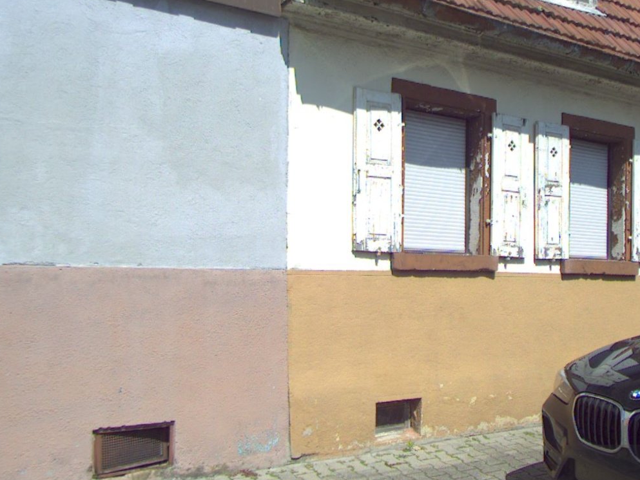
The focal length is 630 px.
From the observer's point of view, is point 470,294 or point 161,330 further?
point 470,294

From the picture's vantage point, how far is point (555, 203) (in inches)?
233

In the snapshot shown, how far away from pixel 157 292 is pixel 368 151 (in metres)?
1.92

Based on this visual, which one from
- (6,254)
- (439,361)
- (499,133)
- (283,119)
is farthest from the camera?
(499,133)

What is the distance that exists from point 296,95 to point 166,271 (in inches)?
61.3

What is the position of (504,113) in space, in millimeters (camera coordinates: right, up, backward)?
(1667, 1099, -5661)

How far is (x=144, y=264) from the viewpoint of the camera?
422cm

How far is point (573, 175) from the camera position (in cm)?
643

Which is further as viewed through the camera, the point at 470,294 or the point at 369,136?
the point at 470,294

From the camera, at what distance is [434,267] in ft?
17.1

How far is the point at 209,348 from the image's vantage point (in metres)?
4.34

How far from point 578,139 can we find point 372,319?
10.2 feet

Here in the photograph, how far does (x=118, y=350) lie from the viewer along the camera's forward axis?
4.10m

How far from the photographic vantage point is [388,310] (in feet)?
16.6

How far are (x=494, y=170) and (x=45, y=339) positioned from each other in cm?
377

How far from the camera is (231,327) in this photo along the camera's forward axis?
445cm

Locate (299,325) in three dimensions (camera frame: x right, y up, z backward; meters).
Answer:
(-0.15, -0.61, -4.66)

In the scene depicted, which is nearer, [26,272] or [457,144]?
[26,272]

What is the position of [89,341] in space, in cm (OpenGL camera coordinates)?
(-142, -61, -402)

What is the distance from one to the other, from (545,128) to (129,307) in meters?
4.01

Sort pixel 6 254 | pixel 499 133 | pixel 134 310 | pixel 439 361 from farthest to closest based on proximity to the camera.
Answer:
pixel 499 133
pixel 439 361
pixel 134 310
pixel 6 254

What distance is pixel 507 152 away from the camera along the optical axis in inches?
222

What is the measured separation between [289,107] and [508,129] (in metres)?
2.16
